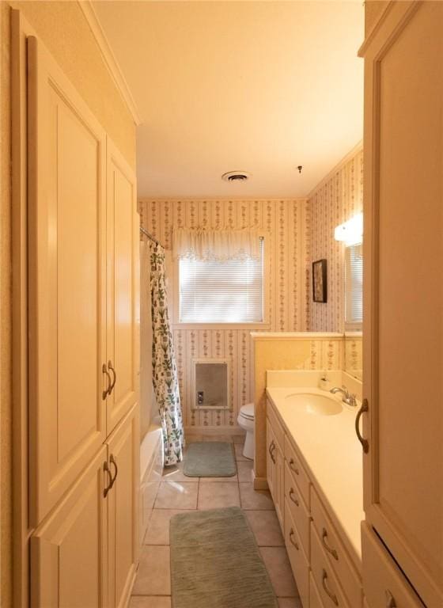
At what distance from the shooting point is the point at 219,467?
2.66 metres

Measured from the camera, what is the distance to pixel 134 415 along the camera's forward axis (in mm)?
1556

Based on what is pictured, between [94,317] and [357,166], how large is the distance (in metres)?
2.07

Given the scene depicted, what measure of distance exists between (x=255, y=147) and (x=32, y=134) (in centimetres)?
179

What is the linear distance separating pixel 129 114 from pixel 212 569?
8.40ft

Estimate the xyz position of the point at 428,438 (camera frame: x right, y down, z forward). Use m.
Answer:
(0.35, 0.23, 0.51)

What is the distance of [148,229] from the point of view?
328cm

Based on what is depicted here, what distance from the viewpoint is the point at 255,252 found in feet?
10.7

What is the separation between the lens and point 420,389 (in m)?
0.53

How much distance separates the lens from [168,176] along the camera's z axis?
105 inches

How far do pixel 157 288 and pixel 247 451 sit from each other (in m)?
1.73

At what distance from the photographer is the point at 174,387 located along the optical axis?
104 inches

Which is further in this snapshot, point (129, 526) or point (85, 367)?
point (129, 526)

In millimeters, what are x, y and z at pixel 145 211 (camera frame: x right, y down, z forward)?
(-812, -991, 3268)

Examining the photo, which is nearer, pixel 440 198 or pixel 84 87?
pixel 440 198

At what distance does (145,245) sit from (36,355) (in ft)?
6.44

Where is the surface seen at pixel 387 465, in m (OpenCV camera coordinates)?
(0.36, 0.35, 0.65)

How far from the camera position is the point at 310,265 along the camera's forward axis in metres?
3.23

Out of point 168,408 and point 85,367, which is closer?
point 85,367

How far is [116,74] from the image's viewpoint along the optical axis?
142 cm

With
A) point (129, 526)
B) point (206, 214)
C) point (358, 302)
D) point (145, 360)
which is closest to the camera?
point (129, 526)

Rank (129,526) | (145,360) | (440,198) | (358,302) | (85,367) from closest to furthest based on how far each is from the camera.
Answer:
(440,198)
(85,367)
(129,526)
(358,302)
(145,360)

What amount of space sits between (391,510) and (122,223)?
4.43 ft
